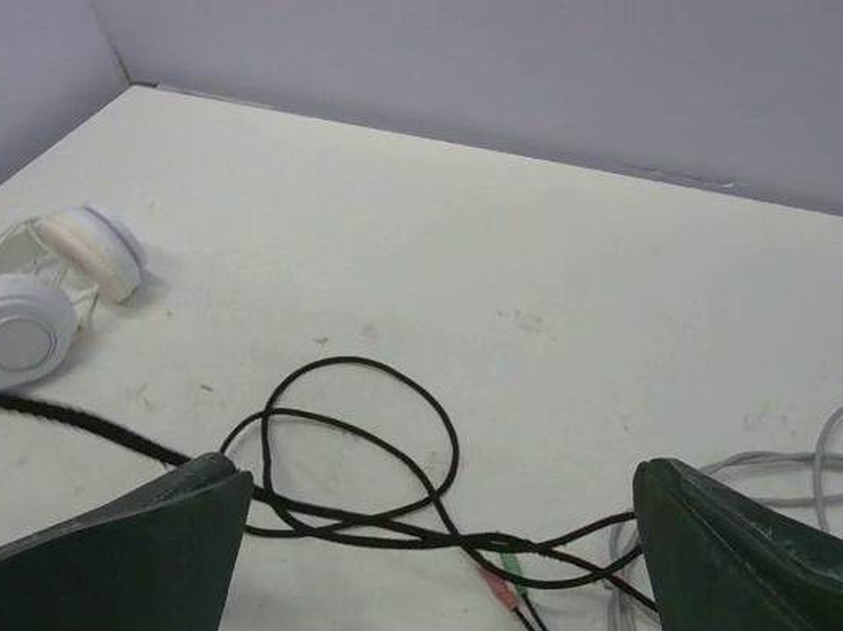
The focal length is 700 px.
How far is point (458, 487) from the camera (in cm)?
44.8
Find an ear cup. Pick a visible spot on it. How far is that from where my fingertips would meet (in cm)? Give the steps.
Where the fingertips would meet: pixel (438, 470), depth ~ 14.9 cm
Ear cup: pixel (81, 233), depth ~ 54.4 cm
Ahead = object depth - fingertip depth = 54.4 - 14.9 = 39.5 cm
Right of the fingertips ~ -28.9 cm
Down from the fingertips ~ -13.6 cm
Total distance = sqrt(ahead**2 + right**2 + down**2) = sqrt(39.5**2 + (-28.9)**2 + (-13.6)**2) = 50.8 cm
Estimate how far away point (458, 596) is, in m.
0.402
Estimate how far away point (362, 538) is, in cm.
42.9
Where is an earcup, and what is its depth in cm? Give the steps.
Location: (5, 325)
Edges: (4, 388), (9, 275)
Size in pixels = sqrt((9 - 4)**2 + (388 - 275)**2) = 113 px
True size ~ 8.4 cm
Depth = focal length * true size / size in pixels = 700 * 8.4 / 113 = 52.0 cm
